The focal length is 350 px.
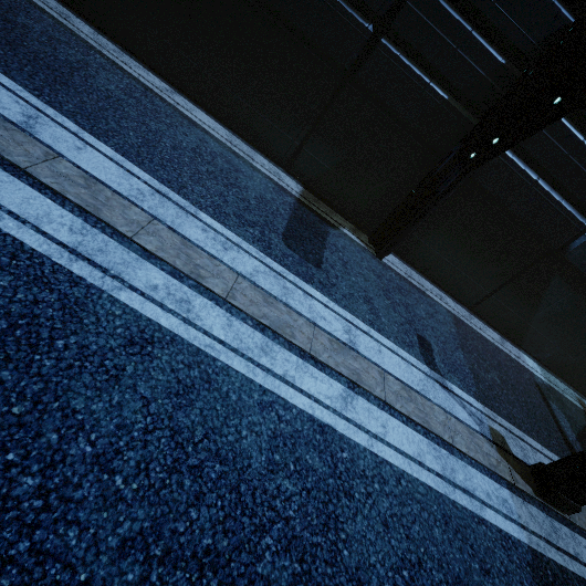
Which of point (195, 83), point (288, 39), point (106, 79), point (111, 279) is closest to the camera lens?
point (111, 279)

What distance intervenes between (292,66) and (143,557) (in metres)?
7.99

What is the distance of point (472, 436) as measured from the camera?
541 centimetres

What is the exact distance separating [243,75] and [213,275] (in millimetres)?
5234

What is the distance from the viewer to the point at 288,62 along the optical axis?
23.4ft

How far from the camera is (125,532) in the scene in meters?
2.20

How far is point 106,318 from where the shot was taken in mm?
3110

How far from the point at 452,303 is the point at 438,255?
1304 mm

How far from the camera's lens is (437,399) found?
5597mm

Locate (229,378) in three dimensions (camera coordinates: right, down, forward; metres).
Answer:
(-0.63, 0.85, 3.47)

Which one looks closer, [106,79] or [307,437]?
[307,437]

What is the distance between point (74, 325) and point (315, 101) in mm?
6603

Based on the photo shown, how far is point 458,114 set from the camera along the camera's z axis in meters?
6.99

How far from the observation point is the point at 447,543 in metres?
3.73

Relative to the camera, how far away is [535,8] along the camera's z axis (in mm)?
6021

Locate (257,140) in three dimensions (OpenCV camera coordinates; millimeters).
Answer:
(-817, -3412, 8032)

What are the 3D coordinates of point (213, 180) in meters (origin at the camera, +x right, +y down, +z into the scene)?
(-1.34, -1.89, 5.98)

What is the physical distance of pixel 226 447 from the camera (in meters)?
2.98

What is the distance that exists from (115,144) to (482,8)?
20.8 ft

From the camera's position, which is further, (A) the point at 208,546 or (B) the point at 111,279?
(B) the point at 111,279

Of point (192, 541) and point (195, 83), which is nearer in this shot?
point (192, 541)

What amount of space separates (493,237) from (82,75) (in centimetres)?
877

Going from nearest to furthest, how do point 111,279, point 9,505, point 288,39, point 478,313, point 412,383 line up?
point 9,505
point 111,279
point 412,383
point 288,39
point 478,313
